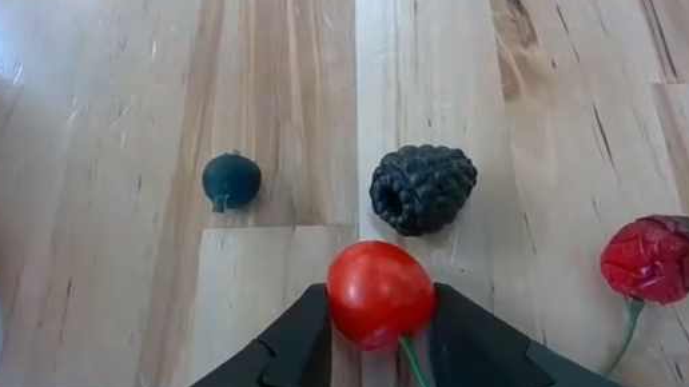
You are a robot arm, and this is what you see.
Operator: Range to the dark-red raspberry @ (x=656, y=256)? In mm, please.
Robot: Its depth is about 96 mm.
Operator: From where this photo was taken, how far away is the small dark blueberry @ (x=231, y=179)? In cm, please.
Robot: Approximately 11.3 cm.
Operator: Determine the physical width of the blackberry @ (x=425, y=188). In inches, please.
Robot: It's about 1.0 in across.
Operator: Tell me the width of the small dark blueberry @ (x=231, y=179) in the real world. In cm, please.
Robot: Approximately 1.5 cm.
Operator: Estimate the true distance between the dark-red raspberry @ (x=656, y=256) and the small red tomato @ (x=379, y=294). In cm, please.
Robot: They're about 6.2 cm apart.
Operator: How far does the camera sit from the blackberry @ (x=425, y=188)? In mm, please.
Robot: Its depth is about 100 mm.
